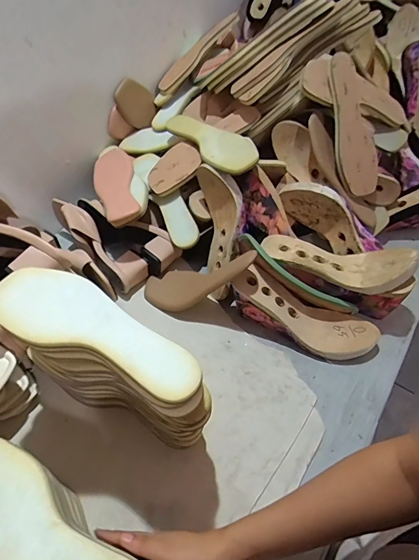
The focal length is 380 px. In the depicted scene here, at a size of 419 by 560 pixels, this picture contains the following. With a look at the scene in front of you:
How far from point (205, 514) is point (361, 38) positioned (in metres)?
0.913

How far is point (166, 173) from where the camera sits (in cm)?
71.7

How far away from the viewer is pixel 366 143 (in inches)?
26.96

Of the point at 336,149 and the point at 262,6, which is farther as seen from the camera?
the point at 262,6

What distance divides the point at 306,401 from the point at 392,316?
21.8cm

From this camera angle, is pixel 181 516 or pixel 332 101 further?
pixel 332 101

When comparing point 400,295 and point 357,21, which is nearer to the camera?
point 400,295

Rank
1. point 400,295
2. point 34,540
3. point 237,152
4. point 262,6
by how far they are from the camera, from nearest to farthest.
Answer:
point 34,540 → point 400,295 → point 237,152 → point 262,6

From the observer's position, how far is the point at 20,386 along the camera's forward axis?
21.44 inches

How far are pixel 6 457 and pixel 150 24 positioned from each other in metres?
0.816

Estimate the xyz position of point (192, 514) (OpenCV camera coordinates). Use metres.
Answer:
(-0.022, 0.295, 0.482)

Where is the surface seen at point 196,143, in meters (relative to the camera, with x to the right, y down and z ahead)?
(-0.023, -0.253, 0.709)

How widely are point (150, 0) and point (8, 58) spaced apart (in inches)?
14.12

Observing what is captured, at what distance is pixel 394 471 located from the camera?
0.353 metres

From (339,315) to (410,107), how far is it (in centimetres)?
51.4

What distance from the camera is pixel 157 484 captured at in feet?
1.652

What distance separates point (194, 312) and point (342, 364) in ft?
0.836

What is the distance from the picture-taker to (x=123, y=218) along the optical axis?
638mm

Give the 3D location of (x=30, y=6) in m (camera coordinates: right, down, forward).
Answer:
(-0.265, -0.405, 0.566)

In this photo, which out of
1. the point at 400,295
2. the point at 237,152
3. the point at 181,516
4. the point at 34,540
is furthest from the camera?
the point at 237,152

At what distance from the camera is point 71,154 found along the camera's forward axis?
756mm

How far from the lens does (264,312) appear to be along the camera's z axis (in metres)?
0.611

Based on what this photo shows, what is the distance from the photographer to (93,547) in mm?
341
